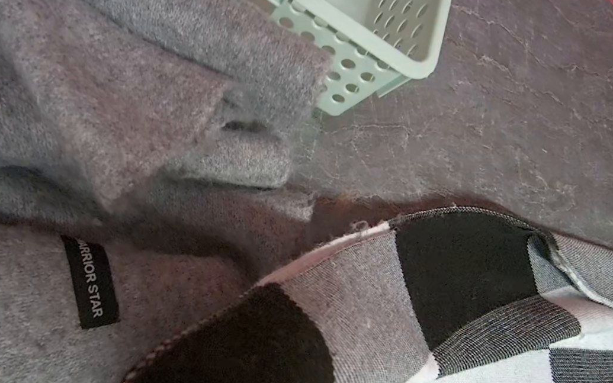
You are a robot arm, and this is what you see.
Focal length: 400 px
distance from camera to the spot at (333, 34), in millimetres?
231 mm.

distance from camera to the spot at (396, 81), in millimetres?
267 mm.

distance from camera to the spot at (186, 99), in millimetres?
184 mm.

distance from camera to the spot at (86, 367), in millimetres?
159 mm.

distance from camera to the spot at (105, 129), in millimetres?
149 mm.

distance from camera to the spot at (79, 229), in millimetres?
184 mm.

